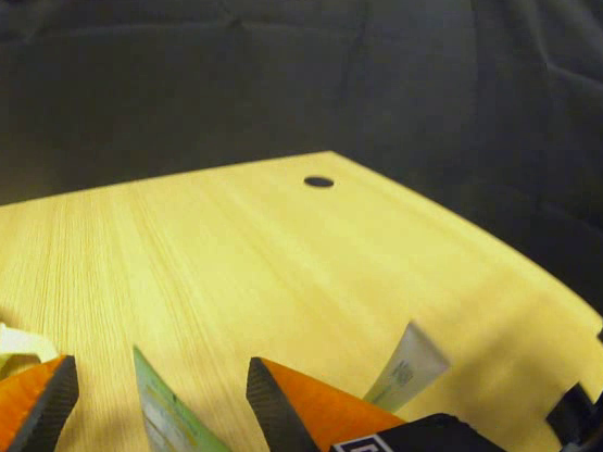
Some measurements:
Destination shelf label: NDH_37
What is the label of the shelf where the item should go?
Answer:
NDH_37
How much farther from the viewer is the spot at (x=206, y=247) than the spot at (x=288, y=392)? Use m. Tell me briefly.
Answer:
Just about 0.299 metres.
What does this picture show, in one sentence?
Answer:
It shows a close view across a light wooden table, with black and orange gripper parts in the foreground and a dark backdrop behind.
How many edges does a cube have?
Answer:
12 edges
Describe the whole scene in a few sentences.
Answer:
A light wooden tabletop with a dark round hole near its far edge stands in front of a dark, cloth-like backdrop. Along the bottom of the view are black and orange parts that look like a gripper, along with a green and whitish item. A pale curved object is partly visible at the left edge.
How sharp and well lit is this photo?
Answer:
The tabletop is brightly lit, but the image is a little soft and grainy.
